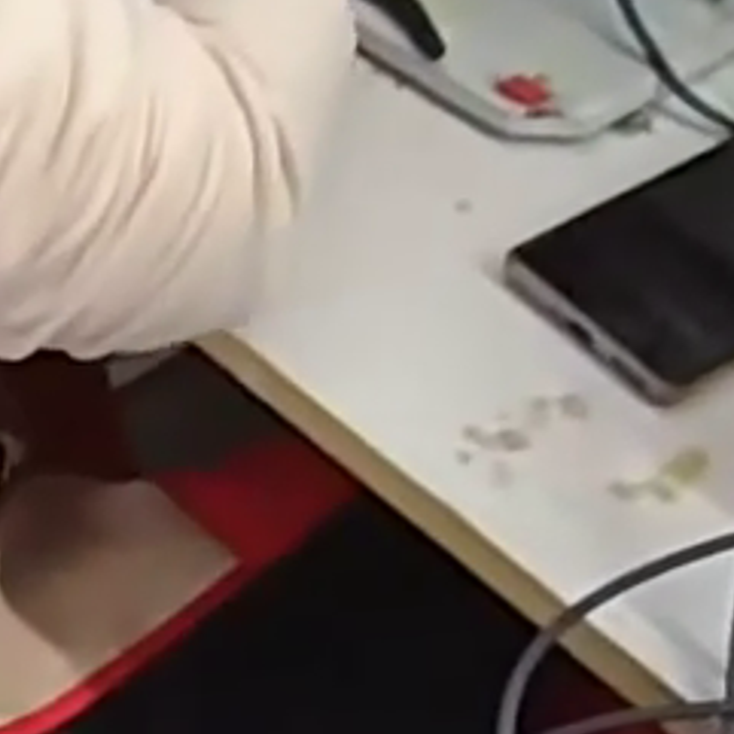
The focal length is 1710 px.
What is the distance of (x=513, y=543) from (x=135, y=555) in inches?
9.55

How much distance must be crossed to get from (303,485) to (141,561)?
0.232ft

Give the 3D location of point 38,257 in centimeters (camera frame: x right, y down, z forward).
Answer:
(-8.1, -2.7, 42.0)

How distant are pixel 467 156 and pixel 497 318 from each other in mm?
81

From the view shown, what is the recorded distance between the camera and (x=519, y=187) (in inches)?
22.93

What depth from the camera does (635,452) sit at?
0.507m

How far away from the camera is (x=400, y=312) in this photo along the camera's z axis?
0.546 m

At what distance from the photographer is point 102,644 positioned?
0.657 m

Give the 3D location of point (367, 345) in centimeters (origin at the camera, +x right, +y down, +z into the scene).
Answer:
(0.0, -0.7, 53.6)

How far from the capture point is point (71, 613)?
66.7 centimetres

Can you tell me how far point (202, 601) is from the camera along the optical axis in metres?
0.669

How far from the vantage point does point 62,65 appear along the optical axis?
408mm

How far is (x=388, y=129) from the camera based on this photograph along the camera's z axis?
60.6 cm

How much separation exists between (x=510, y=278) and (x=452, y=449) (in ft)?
0.245

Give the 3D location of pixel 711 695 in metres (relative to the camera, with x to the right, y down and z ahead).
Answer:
(0.085, 0.081, 0.447)

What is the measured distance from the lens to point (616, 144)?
61.3cm

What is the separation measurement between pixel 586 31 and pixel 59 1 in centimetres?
28.6
